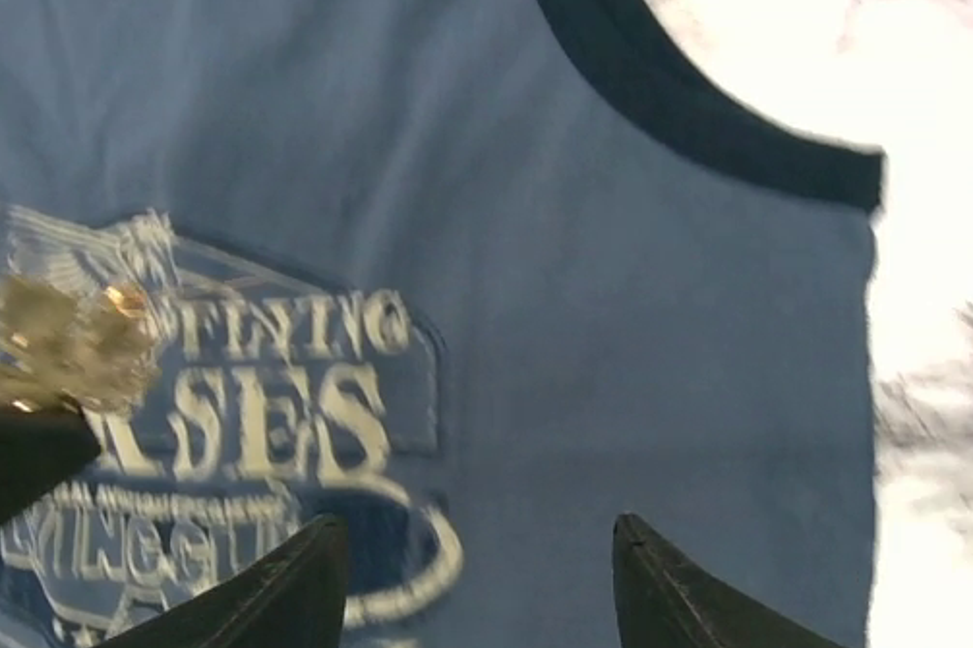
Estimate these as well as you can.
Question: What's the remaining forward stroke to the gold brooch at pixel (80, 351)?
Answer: Approx. 4.5 cm.

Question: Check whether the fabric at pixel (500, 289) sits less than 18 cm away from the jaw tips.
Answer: Yes.

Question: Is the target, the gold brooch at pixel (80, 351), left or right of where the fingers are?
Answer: Left.

